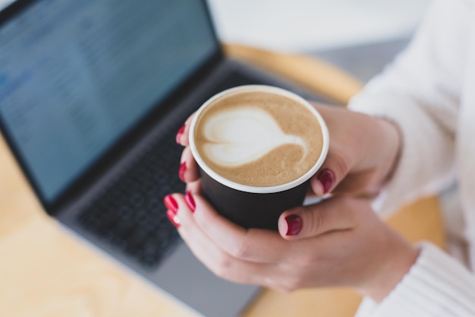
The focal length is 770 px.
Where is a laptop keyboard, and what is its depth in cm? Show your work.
Location: (143, 199)
Opposite edges: (114, 248), (239, 73)
Size in pixels = sqrt((239 - 114)^2 + (248 - 73)^2) = 215 px
Actual size ≈ 17.8 cm
Depth = focal length * actual size / size in pixels = 770 * 17.8 / 215 = 63.7 cm
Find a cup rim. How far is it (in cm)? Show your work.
Location: (259, 188)
Opposite edges: (189, 134), (328, 145)
Size in pixels = sqrt((328 - 189)^2 + (145 - 134)^2) = 139 px
Actual size ≈ 8.2 cm
Depth = focal length * actual size / size in pixels = 770 * 8.2 / 139 = 45.4 cm
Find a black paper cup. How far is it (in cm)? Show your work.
Location: (253, 196)
Opposite edges: (244, 226), (272, 87)
Size in pixels = sqrt((272 - 244)^2 + (226 - 87)^2) = 142 px
Actual size ≈ 8.7 cm
Depth = focal length * actual size / size in pixels = 770 * 8.7 / 142 = 47.2 cm
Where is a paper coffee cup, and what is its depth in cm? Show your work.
Location: (256, 152)
Opposite edges: (240, 225), (273, 87)
Size in pixels = sqrt((273 - 240)^2 + (225 - 87)^2) = 142 px
Actual size ≈ 8.8 cm
Depth = focal length * actual size / size in pixels = 770 * 8.8 / 142 = 47.7 cm
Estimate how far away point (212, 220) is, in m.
0.502
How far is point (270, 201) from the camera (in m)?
0.465
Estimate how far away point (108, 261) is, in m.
0.613
